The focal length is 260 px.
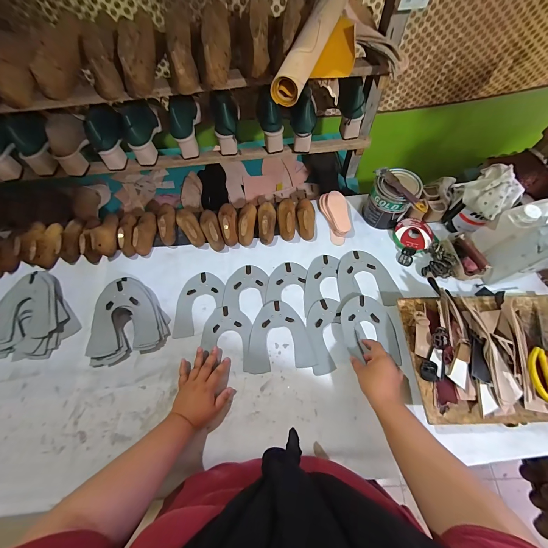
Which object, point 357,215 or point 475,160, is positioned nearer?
point 357,215

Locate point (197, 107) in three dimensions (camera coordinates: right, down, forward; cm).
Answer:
(-21.8, -47.5, 73.1)

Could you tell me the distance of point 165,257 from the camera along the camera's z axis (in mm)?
727

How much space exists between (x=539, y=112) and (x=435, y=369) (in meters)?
1.212

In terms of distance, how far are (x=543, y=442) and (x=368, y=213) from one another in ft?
2.071

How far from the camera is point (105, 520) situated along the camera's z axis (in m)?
0.340

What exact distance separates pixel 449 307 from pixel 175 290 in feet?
2.159

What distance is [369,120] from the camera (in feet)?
2.463

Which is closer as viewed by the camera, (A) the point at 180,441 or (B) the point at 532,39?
(A) the point at 180,441

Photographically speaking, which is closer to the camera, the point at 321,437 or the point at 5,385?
the point at 321,437

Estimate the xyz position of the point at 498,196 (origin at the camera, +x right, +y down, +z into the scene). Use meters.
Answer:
(0.506, -0.175, 0.579)

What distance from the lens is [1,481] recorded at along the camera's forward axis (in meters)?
0.519

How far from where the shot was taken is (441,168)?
1.237 m

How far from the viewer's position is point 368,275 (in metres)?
0.683

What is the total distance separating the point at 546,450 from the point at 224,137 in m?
1.006

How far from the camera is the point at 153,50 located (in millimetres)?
541

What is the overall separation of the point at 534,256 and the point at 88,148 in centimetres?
110.5

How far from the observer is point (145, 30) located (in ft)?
1.772

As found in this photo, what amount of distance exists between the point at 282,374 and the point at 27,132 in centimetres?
88.2

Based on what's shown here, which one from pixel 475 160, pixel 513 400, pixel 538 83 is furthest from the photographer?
pixel 475 160

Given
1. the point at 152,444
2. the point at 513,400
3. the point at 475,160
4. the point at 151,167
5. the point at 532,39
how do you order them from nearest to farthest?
the point at 152,444 < the point at 513,400 < the point at 151,167 < the point at 532,39 < the point at 475,160

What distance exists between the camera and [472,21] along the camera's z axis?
0.775 m

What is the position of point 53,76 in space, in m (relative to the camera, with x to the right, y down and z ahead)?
(-0.440, -0.394, 0.513)
